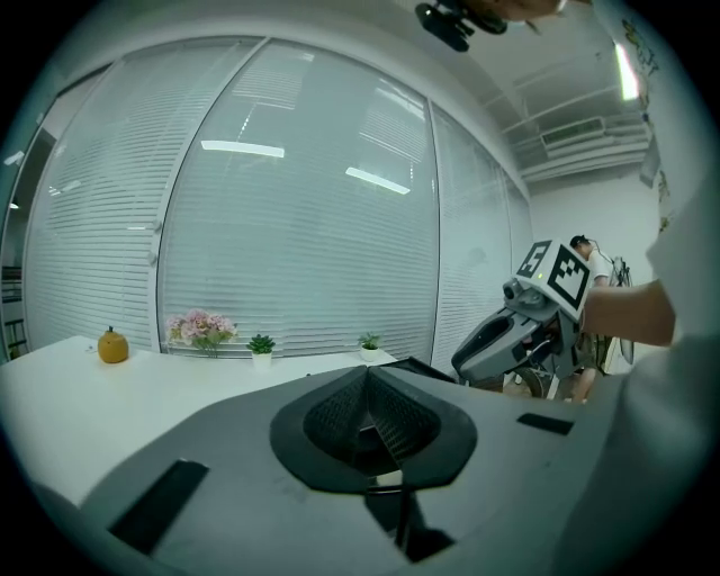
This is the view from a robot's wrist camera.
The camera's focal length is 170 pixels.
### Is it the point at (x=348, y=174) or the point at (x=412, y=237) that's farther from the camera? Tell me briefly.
It's the point at (x=412, y=237).

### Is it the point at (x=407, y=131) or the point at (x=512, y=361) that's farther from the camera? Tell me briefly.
It's the point at (x=407, y=131).

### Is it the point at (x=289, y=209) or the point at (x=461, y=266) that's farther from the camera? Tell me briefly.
It's the point at (x=461, y=266).

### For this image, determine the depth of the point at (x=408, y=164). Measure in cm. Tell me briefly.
About 68.9 cm.

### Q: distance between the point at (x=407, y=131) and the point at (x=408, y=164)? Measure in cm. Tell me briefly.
About 24.5 cm, straight-line.

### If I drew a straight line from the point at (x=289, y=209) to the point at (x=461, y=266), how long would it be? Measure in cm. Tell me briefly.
About 87.6 cm.

